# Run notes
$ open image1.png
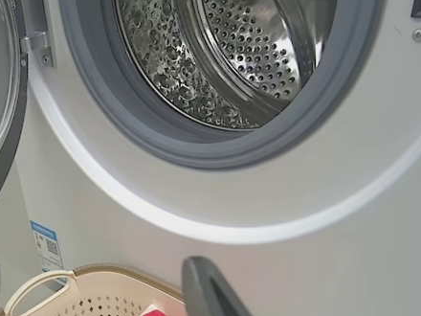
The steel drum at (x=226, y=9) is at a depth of 32.0 in.
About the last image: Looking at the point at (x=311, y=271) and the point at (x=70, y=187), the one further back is the point at (x=70, y=187).
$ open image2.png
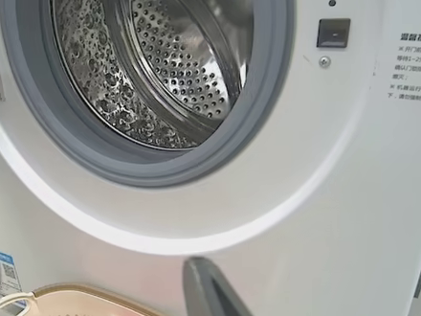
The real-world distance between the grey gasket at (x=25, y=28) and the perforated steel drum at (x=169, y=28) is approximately 13.7 in.
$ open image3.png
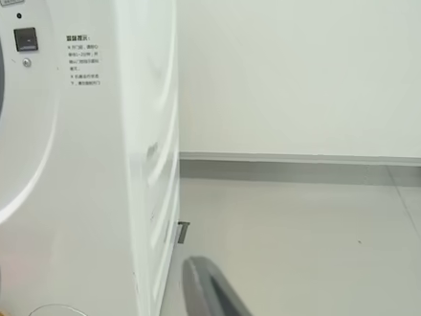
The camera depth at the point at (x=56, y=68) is 17.1 in.
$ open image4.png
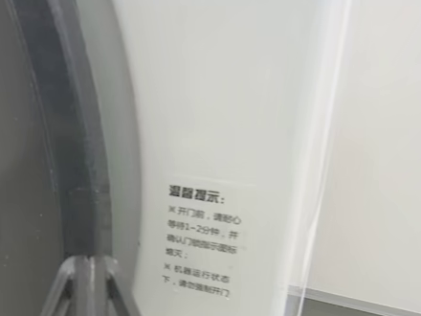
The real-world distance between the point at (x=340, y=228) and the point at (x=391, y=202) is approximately 3.1 in.
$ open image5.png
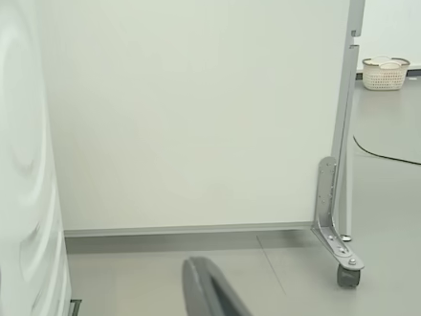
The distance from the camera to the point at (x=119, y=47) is 38.1 in.
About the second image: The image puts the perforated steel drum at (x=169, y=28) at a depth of 32.7 in.
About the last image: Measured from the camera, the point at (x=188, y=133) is 41.0 in away.
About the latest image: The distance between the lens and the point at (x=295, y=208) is 44.5 in.
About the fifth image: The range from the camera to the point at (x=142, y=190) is 41.8 in.
